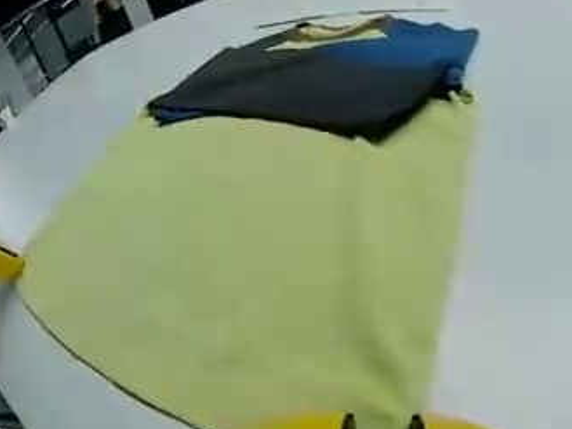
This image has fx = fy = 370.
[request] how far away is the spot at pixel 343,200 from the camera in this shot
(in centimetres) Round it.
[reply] Approximately 19 cm.
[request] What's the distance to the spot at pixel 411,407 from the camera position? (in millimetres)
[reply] The depth is 108 mm.
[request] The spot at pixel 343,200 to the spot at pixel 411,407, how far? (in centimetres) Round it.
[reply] My estimate is 11 cm.
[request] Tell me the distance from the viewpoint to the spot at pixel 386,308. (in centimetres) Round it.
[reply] Depth: 14 cm.
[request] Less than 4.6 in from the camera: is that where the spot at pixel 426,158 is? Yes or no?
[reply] No.
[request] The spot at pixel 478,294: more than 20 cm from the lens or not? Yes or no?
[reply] No.
